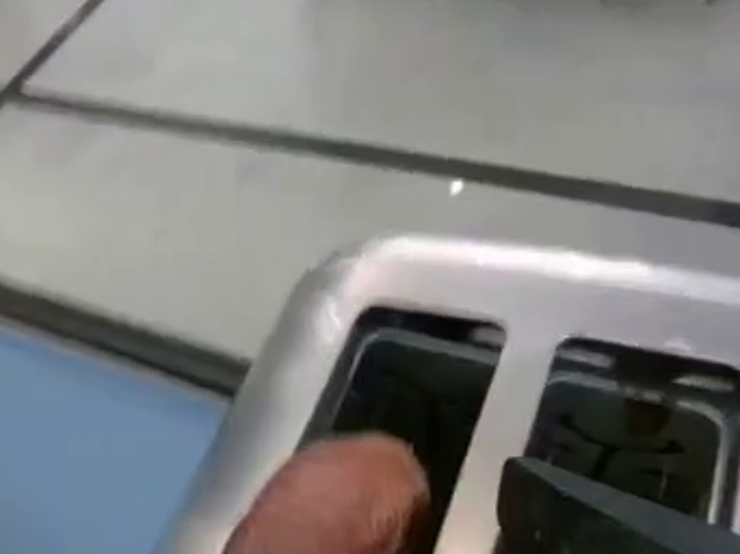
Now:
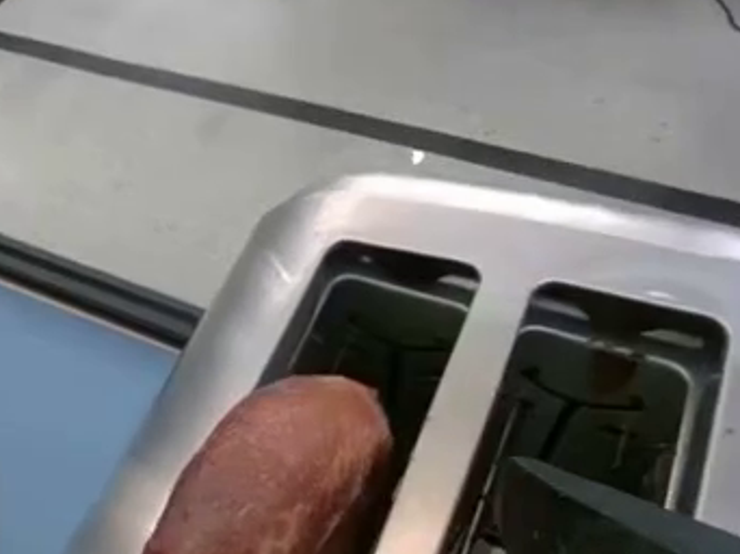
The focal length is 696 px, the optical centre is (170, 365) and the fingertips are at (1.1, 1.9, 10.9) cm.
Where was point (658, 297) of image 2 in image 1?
[679, 348]
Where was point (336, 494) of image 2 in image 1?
[376, 548]
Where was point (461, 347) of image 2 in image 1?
[491, 400]
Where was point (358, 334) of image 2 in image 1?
[395, 385]
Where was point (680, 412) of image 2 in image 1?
[714, 454]
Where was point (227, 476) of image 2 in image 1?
[273, 535]
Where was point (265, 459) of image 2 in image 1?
[307, 519]
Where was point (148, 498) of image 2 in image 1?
[204, 550]
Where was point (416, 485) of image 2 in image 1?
[454, 536]
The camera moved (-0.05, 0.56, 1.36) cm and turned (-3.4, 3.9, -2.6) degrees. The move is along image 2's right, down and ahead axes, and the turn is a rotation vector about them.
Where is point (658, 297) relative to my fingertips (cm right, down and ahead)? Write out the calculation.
Match in image 1: (679, 348)
Lens distortion: small
Corrected for the turn = (679, 348) rotated by (3.4, -3.9, 2.6) degrees = (612, 329)
Disparity in x = 612 - 658 = -46 px
Pixels from centre = 612 - 170 = 442 px
Depth = (focal length * move right - pixels from centre * move ahead) / disparity = (696 * (-0.05) - 442 * 1.36) / (-46) = (-34.8 - 601.12) / (-46) = -635.92 / (-46) = 13.8 cm
Right of the camera = (x - centre x) * depth / focal length = (658 - 170) * 13.8 / 696 = 9.7 cm
Down from the camera = (y - centre y) * depth / focal length = (297 - 365) * 13.8 / 696 = -1.3 cm
From the fingertips = (right, down, depth) - fingertips = (9.7, -1.3, 13.8) - (1.1, 1.9, 10.9) = (8.6, -3.2, 2.9) cm
Would closing now pinch that exact spot? no
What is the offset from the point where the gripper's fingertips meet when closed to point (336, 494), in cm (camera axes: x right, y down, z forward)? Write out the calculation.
Match in image 1: (376, 548)
Lens distortion: small
Corrected for the turn = (376, 548) rotated by (3.4, -3.9, 2.6) degrees = (316, 510)
Disparity in x = 316 - 336 = -20 px
Pixels from centre = 316 - 170 = 146 px
Depth = (focal length * move right - pixels from centre * move ahead) / disparity = (696 * (-0.05) - 146 * 1.36) / (-20) = (-34.8 - 198.56) / (-20) = -233.36 / (-20) = 11.7 cm
Right of the camera = (x - centre x) * depth / focal length = (336 - 170) * 11.7 / 696 = 2.8 cm
Down from the camera = (y - centre y) * depth / focal length = (494 - 365) * 11.7 / 696 = 2.2 cm
From the fingertips = (right, down, depth) - fingertips = (2.8, 2.2, 11.7) - (1.1, 1.9, 10.9) = (1.7, 0.3, 0.8) cm
Would closing now pinch that exact spot? maybe
